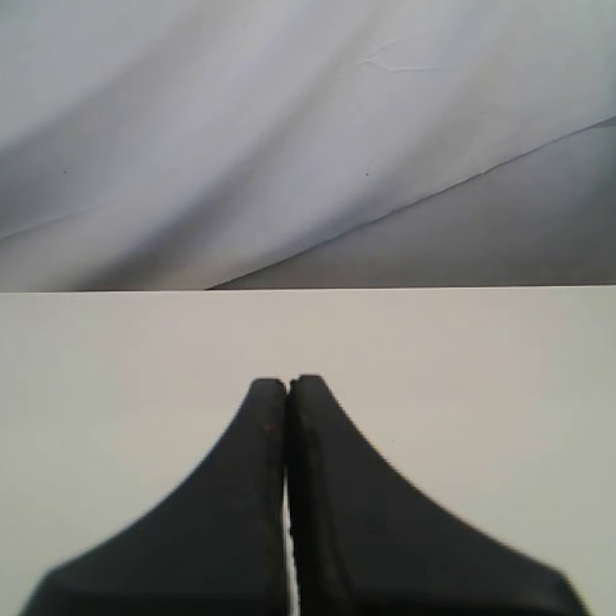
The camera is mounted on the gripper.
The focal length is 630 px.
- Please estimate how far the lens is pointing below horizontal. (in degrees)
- 26°
